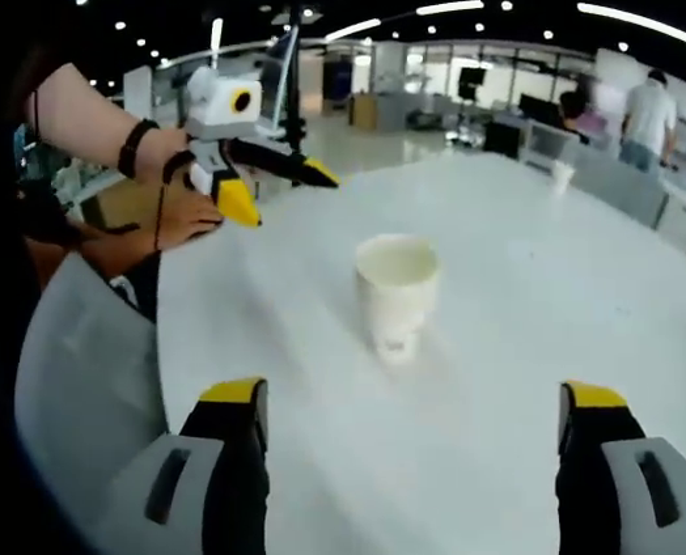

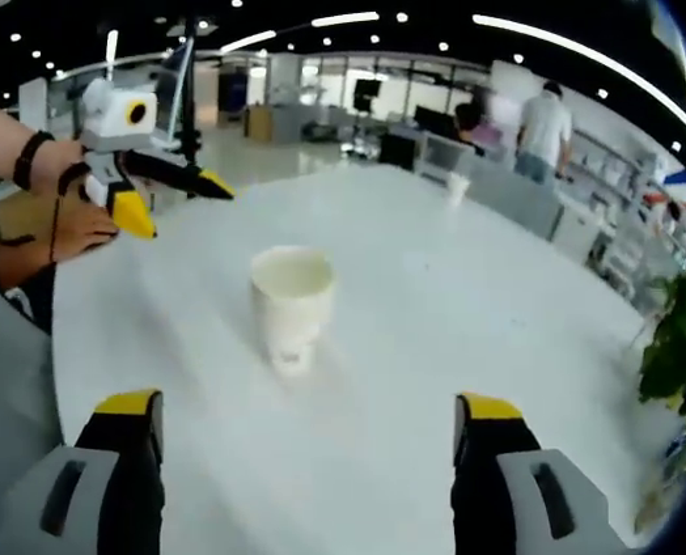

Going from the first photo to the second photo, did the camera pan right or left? Right
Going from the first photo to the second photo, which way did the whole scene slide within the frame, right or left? Left
